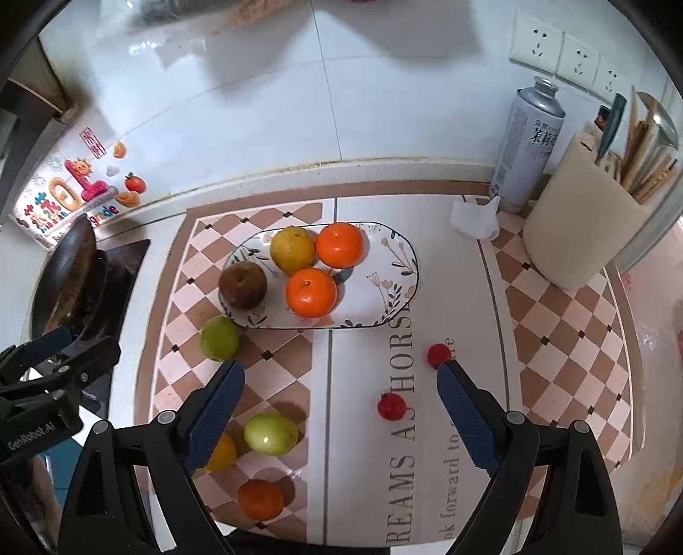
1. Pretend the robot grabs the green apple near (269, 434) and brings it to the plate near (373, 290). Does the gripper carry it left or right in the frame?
right
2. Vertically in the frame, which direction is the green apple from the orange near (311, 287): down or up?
down
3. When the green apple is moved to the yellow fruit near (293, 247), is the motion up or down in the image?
up
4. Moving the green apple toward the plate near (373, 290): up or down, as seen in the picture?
up
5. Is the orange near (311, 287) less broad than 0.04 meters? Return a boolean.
false
